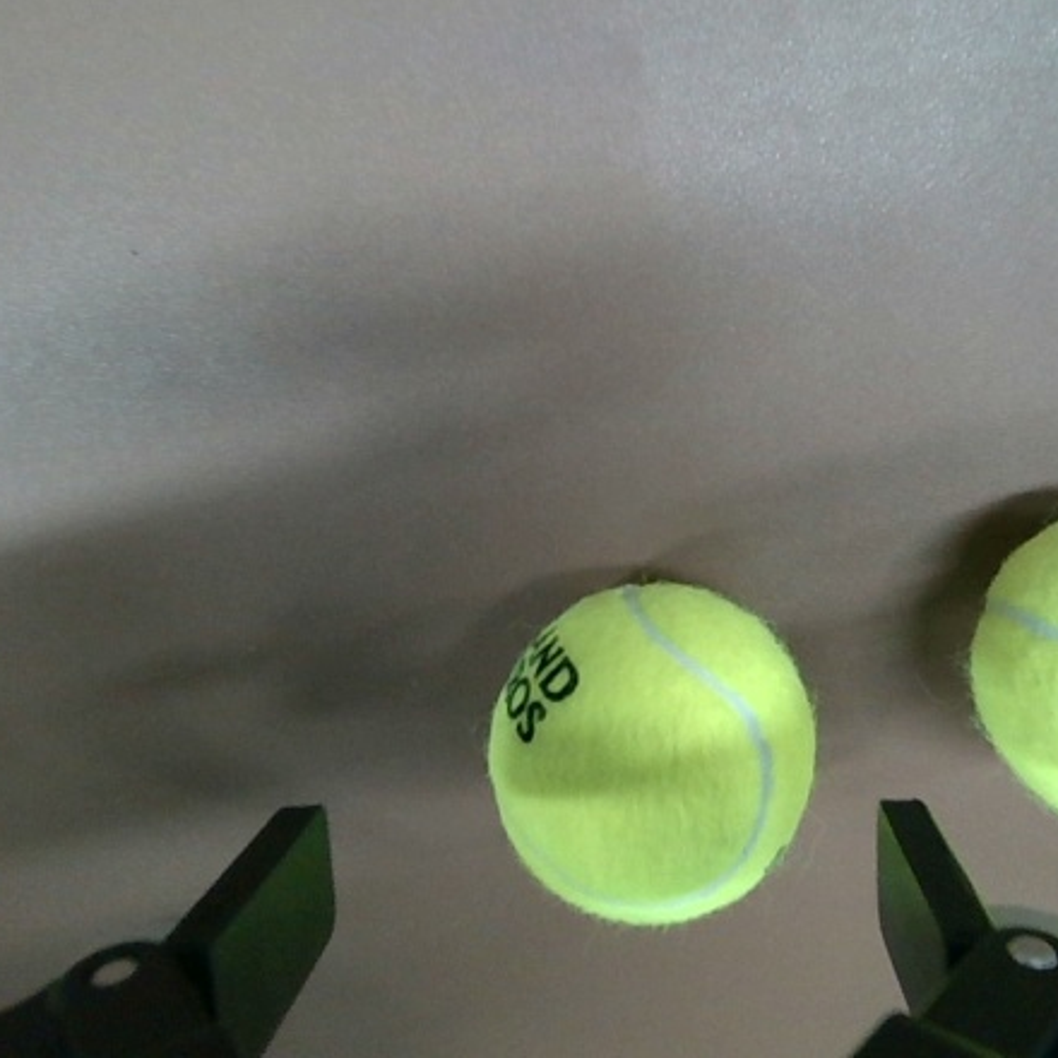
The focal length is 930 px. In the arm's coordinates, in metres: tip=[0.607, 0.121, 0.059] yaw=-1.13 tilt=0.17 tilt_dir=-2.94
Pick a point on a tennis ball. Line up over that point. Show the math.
Tennis ball: pixel (652, 727)
Spot straight below the gripper: (605, 821)
Offset right in the image ≈ 0.009 m
Offset up in the image ≈ 0.016 m
Image right, in the arm's axes = (cos(yaw), sin(yaw)) = (cos(-1.13), sin(-1.13)) = (0.427, -0.904)
Image up, in the arm's axes = (-sin(yaw), cos(yaw)) = (0.904, 0.427)
Move = offset right * image right + offset up * image up = 0.009 * (0.427, -0.904) + 0.016 * (0.904, 0.427) = (0.018, -0.001) m
Goal = tip + move = (0.607, 0.121) + (0.018, -0.001) = (0.625, 0.120) m
Length of the move = sqrt(0.018^2 + (-0.001)^2) = 0.018 m
Already lined up (within 0.02 m)? 0.018 < 0.02, so yes
